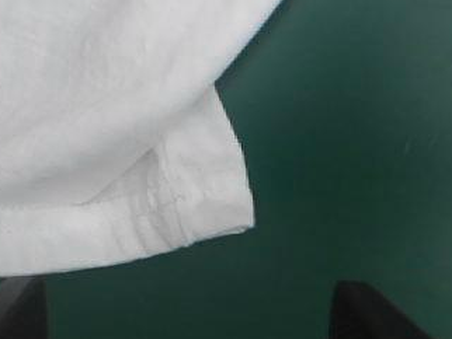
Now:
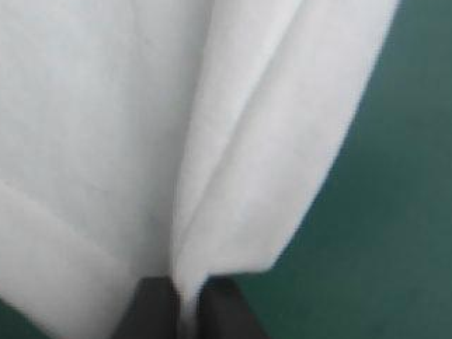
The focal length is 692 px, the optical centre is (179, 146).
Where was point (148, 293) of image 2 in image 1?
on the gripper
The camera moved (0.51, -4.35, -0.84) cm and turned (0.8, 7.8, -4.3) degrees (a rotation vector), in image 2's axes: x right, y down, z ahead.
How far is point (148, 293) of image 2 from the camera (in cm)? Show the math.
In image 1: it moves with the camera, so can't triangulate
Estimated depth ≈ 11.1 cm
